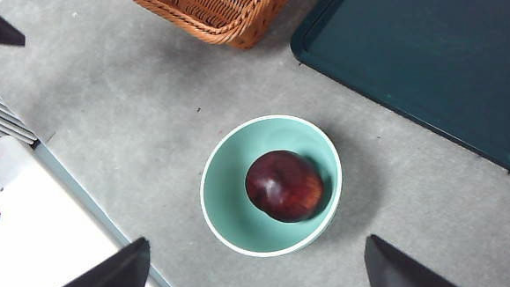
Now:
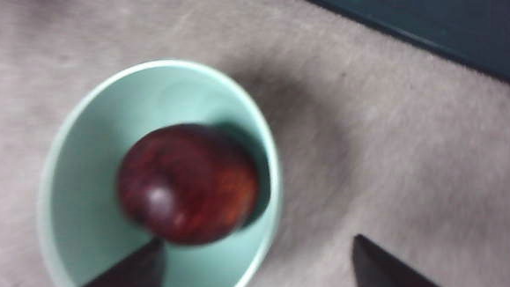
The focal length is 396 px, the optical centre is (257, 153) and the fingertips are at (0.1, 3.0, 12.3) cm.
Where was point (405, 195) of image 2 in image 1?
[411, 208]
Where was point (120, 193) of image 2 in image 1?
[248, 182]
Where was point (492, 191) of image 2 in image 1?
[461, 209]
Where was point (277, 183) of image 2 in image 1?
[337, 189]
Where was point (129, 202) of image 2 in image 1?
[254, 186]
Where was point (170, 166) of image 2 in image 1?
[280, 169]
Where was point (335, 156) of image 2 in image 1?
[370, 183]
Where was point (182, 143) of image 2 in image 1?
[286, 159]
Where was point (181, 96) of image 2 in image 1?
[281, 137]
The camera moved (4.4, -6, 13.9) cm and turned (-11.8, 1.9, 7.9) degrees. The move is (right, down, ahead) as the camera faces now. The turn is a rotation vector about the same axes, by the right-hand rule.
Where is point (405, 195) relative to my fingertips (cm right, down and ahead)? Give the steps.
Same point in image 1: (411, 208)
Lens distortion: small
With the camera's turn undone = (411, 208) rotated by (11.8, -1.9, -7.9) degrees = (396, 106)
Disparity in y = 106 − 195 = -89 px
Pixels from centre = 106 − 153 = -47 px
Depth = (focal length × move down − pixels from centre × move ahead) / disparity = (396 × (-6) − (-47) × 13.9) / (-89) = (-2376 − (-653.3)) / (-89) = -1722.7 / (-89) = 19.4 cm
Right of the camera = (x − centre x) × depth / focal length = (405 − 257) × 19.4 / 396 = 7.3 cm
Down from the camera = (y − centre y) × depth / focal length = (195 − 153) × 19.4 / 396 = 2.1 cm
From the fingertips = (right, down, depth) − fingertips = (7.3, 2.1, 19.4) − (0.1, 3.0, 12.3) = (7.2, -0.9, 7.1) cm
Would the fingertips close on that exact spot? no
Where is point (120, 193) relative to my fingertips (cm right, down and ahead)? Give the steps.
Same point in image 1: (248, 182)
Lens distortion: small
With the camera's turn undone = (248, 182) rotated by (11.8, -1.9, -7.9) degrees = (233, 102)
Disparity in x = 233 − 120 = 113 px
Pixels from centre = 233 − 257 = -24 px
Depth = (focal length × move right − pixels from centre × move ahead) / disparity = (396 × 4.4 − (-24) × 13.9) / 113 = (1742.4 − (-333.6)) / 113 = 2076 / 113 = 18.4 cm
Right of the camera = (x − centre x) × depth / focal length = (120 − 257) × 18.4 / 396 = -6.4 cm
Down from the camera = (y − centre y) × depth / focal length = (193 − 153) × 18.4 / 396 = 1.9 cm
From the fingertips = (right, down, depth) − fingertips = (-6.4, 1.9, 18.4) − (0.1, 3.0, 12.3) = (-6.5, -1.1, 6.1) cm
Would the fingertips close on that exact spot? no
